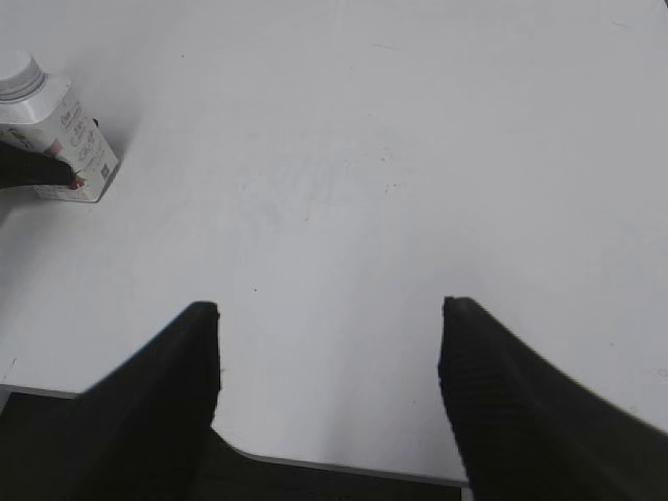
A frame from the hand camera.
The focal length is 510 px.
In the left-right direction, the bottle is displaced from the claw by 20 cm left.
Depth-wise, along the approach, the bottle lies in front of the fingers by 30 cm.
